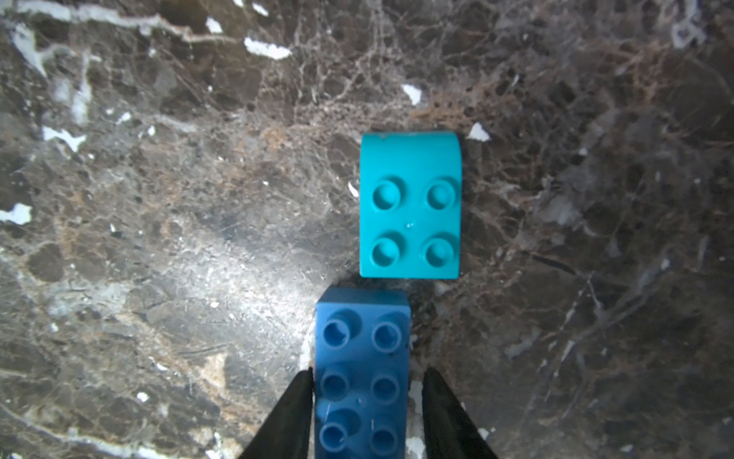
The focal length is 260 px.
In the gripper frame, how far must I translate up or down so I'm aligned with the blue brick at (363, 319)? Round it. 0.03 m up relative to the gripper axis.
